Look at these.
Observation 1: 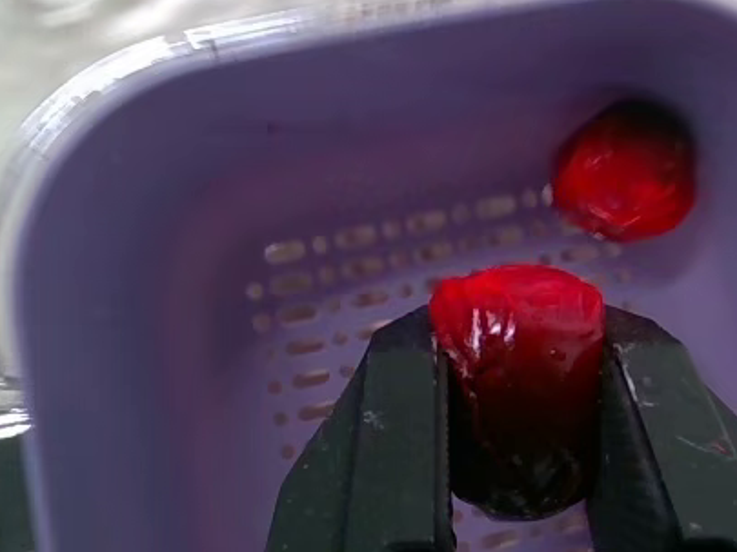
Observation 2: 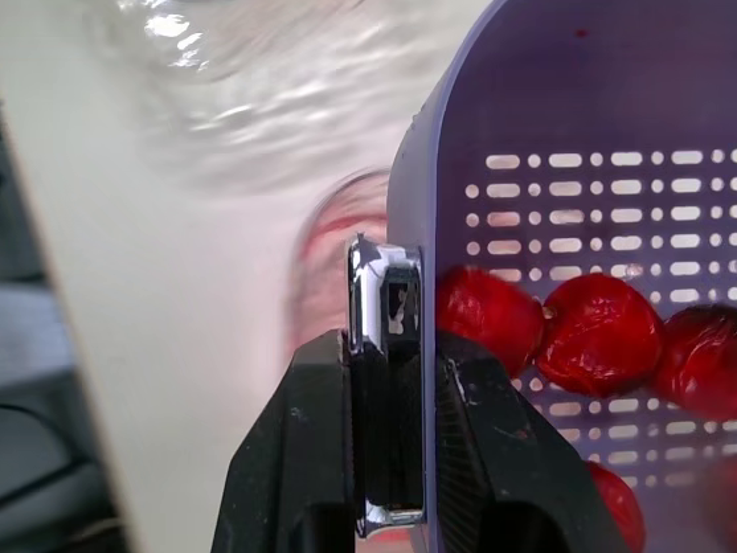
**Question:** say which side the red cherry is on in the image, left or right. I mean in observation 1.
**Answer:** right

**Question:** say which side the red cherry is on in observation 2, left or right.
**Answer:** right

